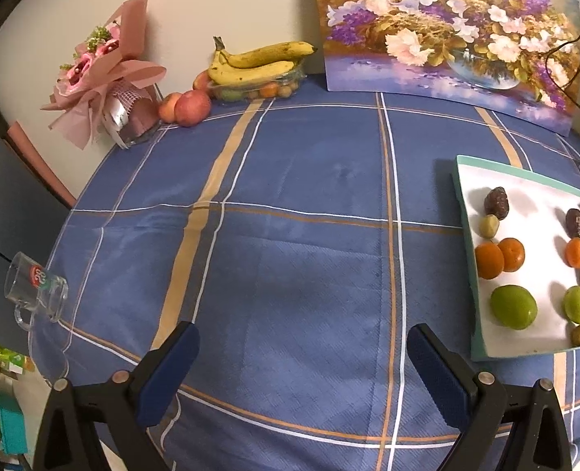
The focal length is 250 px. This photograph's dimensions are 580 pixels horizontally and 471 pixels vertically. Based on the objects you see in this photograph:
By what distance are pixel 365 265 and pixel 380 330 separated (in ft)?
0.211

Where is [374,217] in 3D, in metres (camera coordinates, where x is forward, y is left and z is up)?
(0.255, -0.090, 0.020)

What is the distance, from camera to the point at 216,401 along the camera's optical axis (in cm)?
18.5

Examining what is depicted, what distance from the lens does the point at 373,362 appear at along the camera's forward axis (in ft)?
0.596

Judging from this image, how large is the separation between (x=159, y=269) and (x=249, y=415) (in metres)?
0.196

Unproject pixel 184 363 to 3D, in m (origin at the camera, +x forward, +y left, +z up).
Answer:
(0.085, 0.043, -0.051)

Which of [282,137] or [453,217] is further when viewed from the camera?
[282,137]

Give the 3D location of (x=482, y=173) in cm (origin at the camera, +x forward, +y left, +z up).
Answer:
(24.6, -24.8, 8.5)

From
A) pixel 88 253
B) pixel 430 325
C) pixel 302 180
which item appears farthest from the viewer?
pixel 88 253

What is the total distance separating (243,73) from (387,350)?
1.600 ft

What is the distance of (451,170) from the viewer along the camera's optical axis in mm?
268

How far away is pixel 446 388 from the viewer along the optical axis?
6.1cm

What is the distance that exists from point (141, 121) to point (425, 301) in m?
0.602

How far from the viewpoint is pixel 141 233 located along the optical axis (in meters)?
0.311

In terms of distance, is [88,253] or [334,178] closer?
[334,178]

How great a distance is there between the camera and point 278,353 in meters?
0.202

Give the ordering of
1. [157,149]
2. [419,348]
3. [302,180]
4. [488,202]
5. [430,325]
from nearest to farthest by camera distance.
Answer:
1. [419,348]
2. [430,325]
3. [488,202]
4. [302,180]
5. [157,149]

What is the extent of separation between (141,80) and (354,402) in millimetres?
528

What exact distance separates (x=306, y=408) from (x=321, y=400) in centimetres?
1.5

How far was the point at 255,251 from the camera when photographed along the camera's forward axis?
0.260 metres

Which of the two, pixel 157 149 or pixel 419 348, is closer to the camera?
pixel 419 348

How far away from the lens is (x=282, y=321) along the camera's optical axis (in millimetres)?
216

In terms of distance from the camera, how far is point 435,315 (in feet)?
0.623
